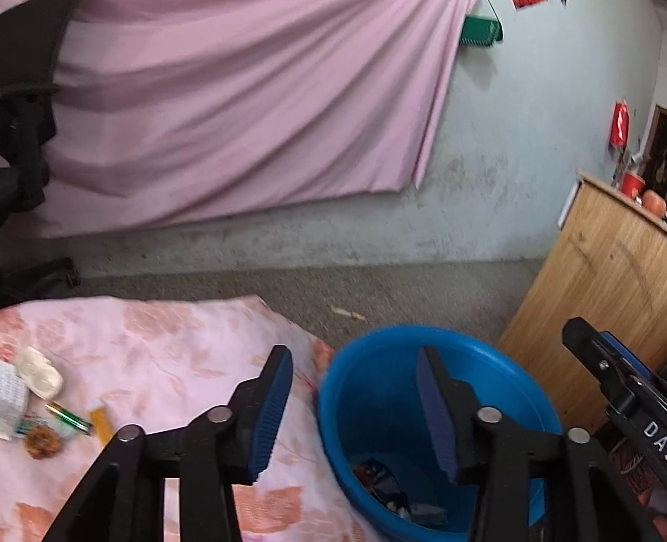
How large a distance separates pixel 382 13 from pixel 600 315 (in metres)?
1.063

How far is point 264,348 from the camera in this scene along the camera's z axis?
25.9 centimetres

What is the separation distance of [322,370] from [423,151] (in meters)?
0.993

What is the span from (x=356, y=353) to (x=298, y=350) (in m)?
0.061

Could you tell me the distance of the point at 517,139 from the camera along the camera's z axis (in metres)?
1.334

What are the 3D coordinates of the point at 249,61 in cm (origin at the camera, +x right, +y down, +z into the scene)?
(-24.7, -58.9, 73.7)

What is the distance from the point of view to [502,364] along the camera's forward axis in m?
0.346

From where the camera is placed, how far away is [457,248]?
160.0cm

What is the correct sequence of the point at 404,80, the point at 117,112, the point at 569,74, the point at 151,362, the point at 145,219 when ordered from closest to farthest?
the point at 151,362 → the point at 117,112 → the point at 145,219 → the point at 404,80 → the point at 569,74

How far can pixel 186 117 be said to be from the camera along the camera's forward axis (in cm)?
75.3

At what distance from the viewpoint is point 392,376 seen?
381mm

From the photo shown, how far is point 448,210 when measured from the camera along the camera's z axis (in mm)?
1423

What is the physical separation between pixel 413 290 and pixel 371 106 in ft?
2.519

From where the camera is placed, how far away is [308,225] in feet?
3.910

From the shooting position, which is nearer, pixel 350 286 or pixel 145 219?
pixel 145 219

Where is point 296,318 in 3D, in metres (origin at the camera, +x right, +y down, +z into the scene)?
(-0.123, 0.157, 1.037)

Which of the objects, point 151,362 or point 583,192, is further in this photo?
point 583,192
